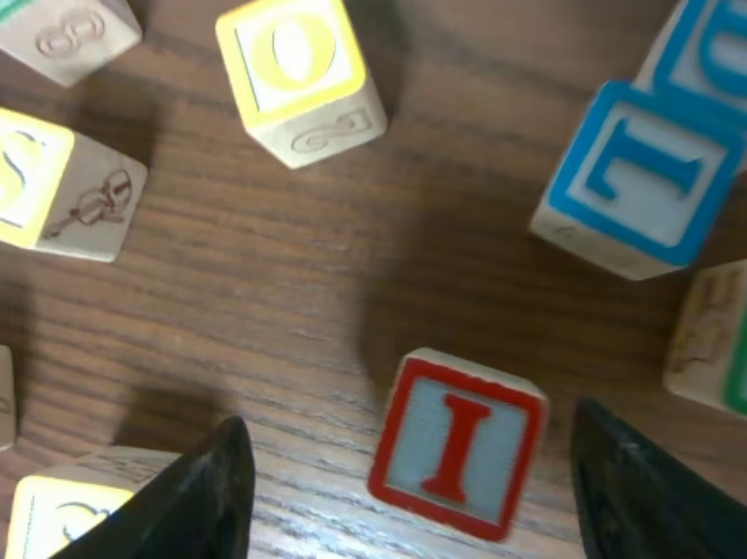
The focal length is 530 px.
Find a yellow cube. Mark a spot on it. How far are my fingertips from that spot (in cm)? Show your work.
Where the fingertips would meet: pixel (395, 457), depth ≈ 9.5 cm
Yellow cube: pixel (39, 189), depth ≈ 12.3 cm
Forward = object depth − fingertip depth = 12.3 − 9.5 = 2.8 cm
Right of the fingertips ≈ -8.4 cm
Down from the fingertips ≈ -5.2 cm
Total distance = √(forward² + right² + down²) = √(2.8² + (-8.4)² + (-5.2)²) = 10.3 cm
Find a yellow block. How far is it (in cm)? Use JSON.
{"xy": [12, 154], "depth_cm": 12.6}
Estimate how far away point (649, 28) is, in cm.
13.7
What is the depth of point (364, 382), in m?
0.14
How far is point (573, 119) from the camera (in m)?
0.14
